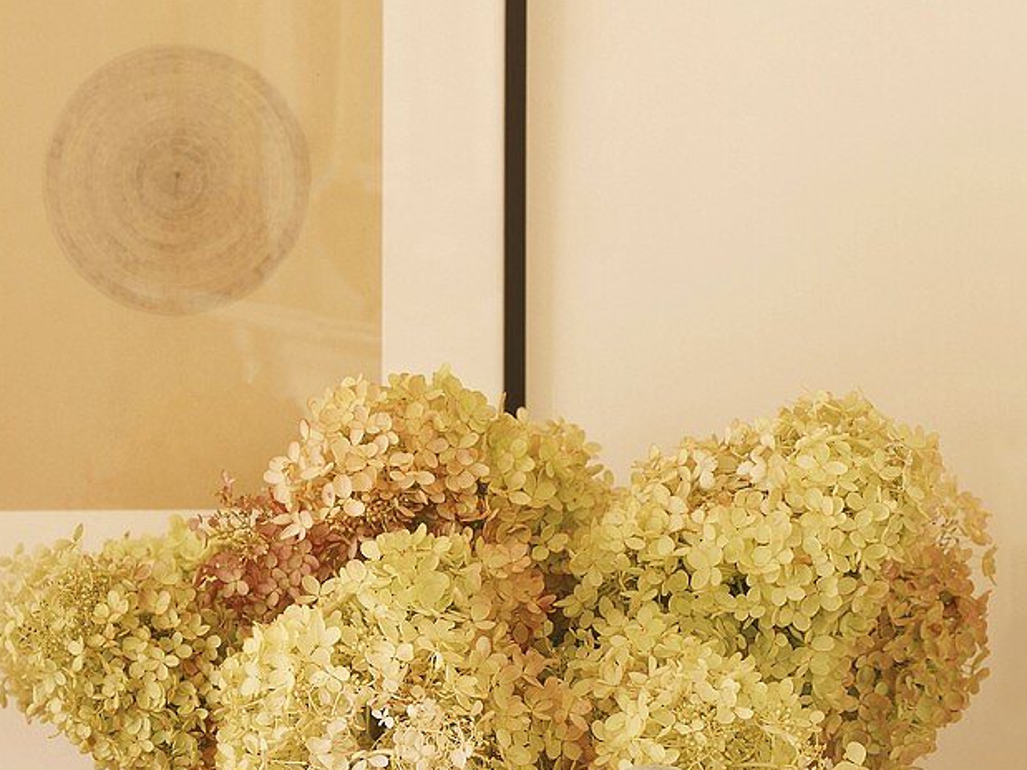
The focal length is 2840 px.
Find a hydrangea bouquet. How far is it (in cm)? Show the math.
Position in the image: (516, 664)
Edge pixels: (5, 701), (984, 621)
Apparent size = sqrt((984 - 5)**2 + (701 - 621)**2) = 982 px
Actual size ~ 50.0 cm
Distance = focal length * actual size / apparent size = 2840 * 50.0 / 982 = 144.6 cm
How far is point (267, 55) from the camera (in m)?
1.785
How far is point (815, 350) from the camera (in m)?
1.811
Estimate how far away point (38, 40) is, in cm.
178.7
